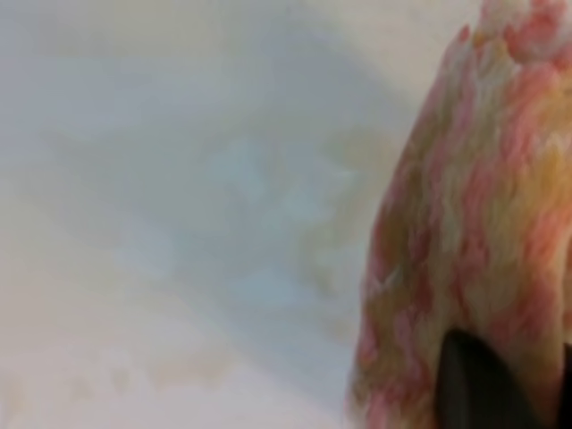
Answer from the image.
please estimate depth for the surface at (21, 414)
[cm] Approx. 16.9 cm
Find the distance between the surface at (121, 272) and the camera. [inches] Approx. 6.7 in
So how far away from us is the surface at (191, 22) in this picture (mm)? Approx. 181 mm
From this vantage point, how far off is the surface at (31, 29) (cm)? Approx. 19.0 cm
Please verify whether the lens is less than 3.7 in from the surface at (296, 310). No
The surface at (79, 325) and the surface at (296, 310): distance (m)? Approx. 0.068 m
